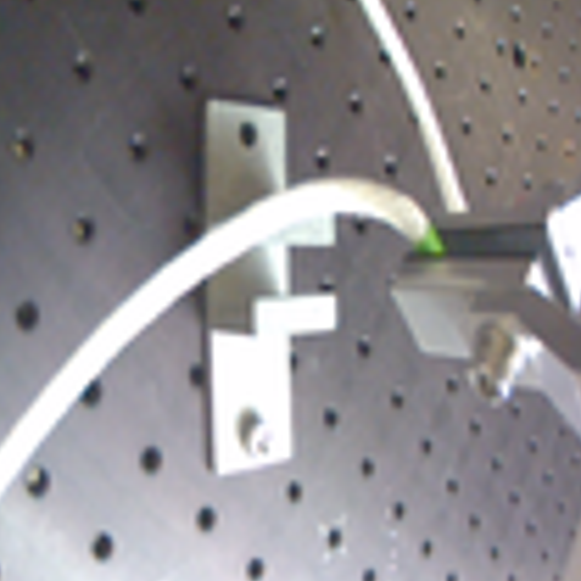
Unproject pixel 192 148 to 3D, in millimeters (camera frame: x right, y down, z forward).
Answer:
(-30, -33, 181)

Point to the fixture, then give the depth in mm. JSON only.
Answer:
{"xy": [237, 159], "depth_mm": 187}

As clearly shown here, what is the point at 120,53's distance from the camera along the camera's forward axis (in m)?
0.167

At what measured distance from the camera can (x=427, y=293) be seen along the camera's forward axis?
0.475 ft

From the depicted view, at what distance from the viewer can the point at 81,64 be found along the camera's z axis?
6.49 inches

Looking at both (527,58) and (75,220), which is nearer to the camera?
(75,220)

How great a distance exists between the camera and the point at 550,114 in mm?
311

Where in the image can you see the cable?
[153, 298]

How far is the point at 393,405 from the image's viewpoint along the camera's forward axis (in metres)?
0.239

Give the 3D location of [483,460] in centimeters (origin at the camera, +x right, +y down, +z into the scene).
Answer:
(9.1, 6.1, 26.8)

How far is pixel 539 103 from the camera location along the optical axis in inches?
11.92

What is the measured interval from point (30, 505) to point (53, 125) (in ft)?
0.261

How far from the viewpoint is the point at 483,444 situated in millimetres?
268

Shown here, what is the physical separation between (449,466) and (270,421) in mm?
101

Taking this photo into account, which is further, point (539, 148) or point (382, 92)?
point (539, 148)

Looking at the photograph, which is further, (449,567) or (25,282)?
(449,567)

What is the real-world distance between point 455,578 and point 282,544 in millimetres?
104

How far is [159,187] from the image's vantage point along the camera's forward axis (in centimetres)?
17.5

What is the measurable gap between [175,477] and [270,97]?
0.099 metres
